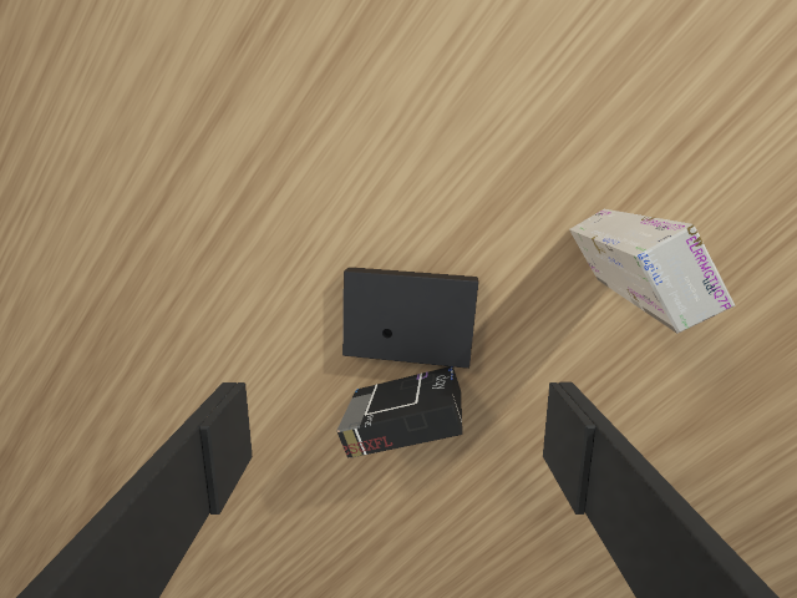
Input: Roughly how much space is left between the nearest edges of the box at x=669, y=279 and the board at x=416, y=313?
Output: about 5.6cm
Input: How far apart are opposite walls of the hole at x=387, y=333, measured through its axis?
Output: about 0.6cm
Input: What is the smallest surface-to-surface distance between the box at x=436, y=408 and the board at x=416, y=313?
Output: about 0.4cm
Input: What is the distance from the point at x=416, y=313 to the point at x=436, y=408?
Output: about 5.5cm
